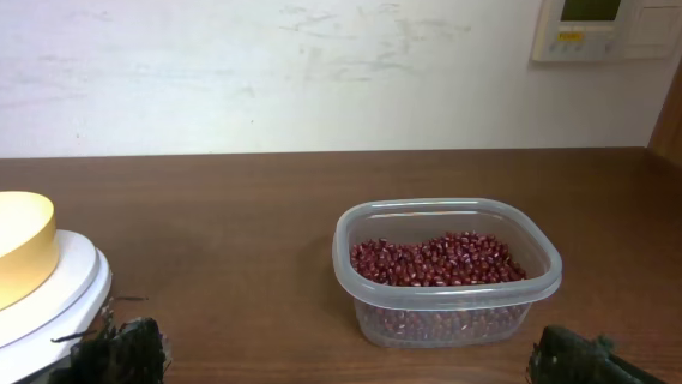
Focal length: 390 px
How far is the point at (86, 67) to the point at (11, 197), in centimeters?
29.7 centimeters.
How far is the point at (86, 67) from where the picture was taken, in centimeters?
55.6 centimeters.
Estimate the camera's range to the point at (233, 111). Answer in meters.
0.596 meters.
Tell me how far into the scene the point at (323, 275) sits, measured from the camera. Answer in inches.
14.5 inches.
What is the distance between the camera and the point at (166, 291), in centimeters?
35.3 centimeters.
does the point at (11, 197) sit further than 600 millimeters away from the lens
No.
